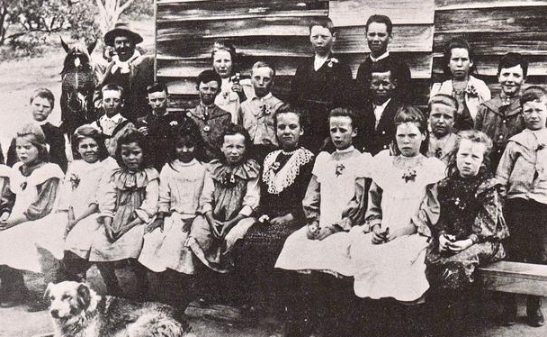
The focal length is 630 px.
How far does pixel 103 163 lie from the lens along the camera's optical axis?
4616 millimetres

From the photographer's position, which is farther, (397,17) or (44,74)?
(44,74)

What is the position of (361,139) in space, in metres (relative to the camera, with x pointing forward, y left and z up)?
(3.92, -0.54, 0.18)

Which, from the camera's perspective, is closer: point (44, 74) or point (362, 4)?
point (362, 4)

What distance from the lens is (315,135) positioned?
13.3 feet

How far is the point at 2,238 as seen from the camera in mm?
4774

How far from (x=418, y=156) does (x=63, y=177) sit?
8.59 feet

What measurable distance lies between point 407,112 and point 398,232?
712 millimetres

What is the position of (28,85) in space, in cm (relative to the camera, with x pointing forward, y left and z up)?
(489, 191, 65)

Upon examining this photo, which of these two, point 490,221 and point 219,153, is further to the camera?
point 219,153

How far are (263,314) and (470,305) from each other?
130 cm

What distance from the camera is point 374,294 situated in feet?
12.0

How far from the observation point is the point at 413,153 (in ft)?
12.3

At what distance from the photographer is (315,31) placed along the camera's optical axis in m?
4.17

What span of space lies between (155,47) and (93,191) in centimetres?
117

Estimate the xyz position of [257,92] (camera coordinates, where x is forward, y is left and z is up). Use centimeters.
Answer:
(430, 11, 52)

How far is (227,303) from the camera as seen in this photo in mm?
4213

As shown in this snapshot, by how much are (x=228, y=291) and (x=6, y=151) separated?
6.96ft

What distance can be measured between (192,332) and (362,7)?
94.5 inches

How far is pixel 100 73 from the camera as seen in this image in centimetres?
481

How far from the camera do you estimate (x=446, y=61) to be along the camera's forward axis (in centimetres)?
386
